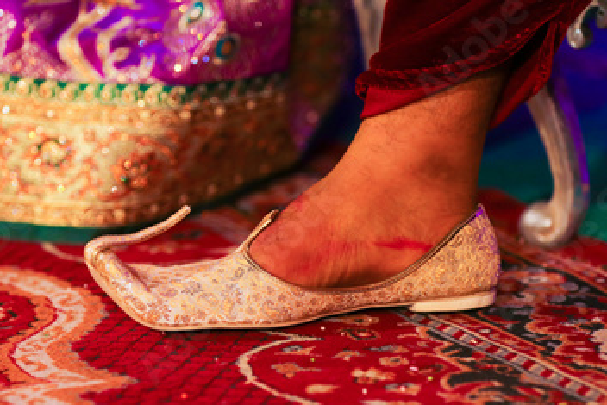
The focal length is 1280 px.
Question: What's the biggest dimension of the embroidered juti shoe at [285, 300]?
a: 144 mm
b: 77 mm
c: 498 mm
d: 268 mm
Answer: d

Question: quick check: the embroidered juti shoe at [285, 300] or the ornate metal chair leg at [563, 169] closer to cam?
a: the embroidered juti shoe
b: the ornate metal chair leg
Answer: a

